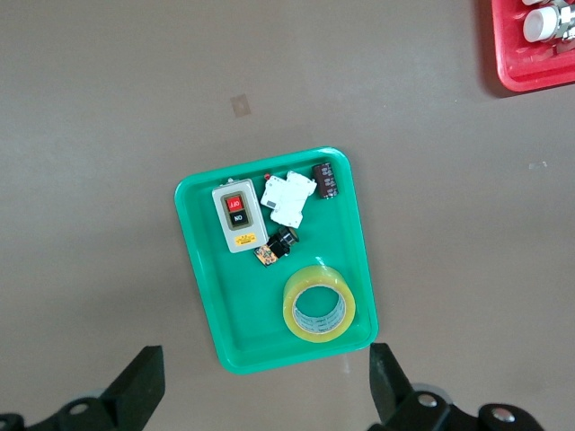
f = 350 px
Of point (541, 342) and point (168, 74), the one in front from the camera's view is point (168, 74).
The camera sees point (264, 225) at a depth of 20 inches.
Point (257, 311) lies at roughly 23 inches from the camera.
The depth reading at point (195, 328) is 23 inches.
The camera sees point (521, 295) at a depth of 23 inches.
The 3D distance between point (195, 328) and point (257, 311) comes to 4 inches.
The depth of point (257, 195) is 21 inches.
